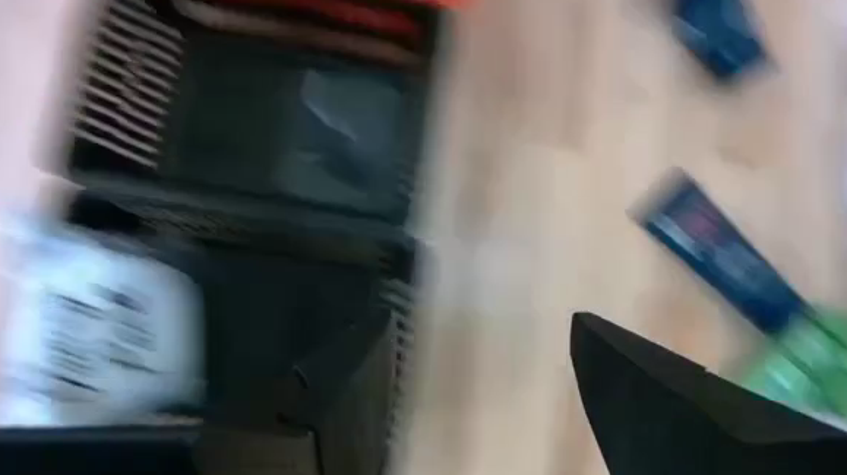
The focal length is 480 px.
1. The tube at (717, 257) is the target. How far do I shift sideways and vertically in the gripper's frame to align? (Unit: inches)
right: 5.8 in, down: 1.7 in
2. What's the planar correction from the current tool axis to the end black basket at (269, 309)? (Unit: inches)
left: 3.9 in, down: 2.3 in
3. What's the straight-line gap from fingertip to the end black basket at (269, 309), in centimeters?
around 17.0 cm
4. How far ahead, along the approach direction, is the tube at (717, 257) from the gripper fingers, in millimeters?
around 156 mm
